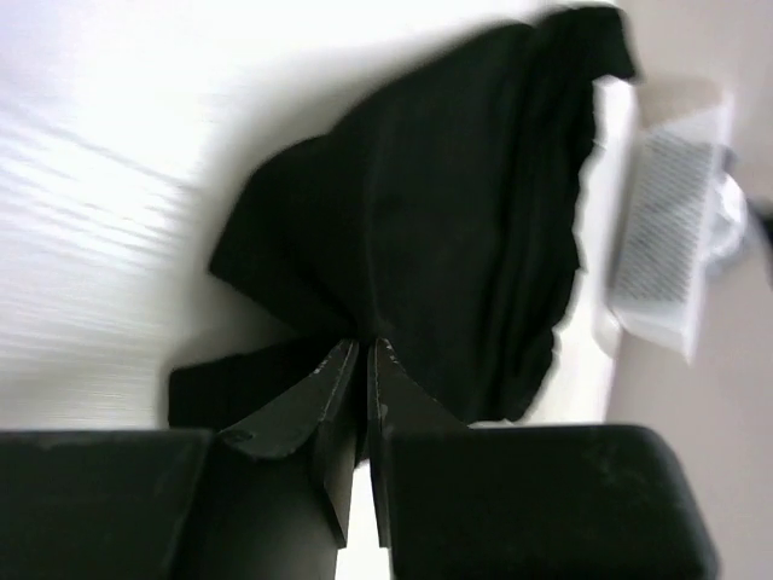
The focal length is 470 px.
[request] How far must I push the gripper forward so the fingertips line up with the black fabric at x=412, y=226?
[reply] Around 10.1cm to go.
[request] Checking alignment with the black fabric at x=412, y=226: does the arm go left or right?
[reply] From what I can see, right.
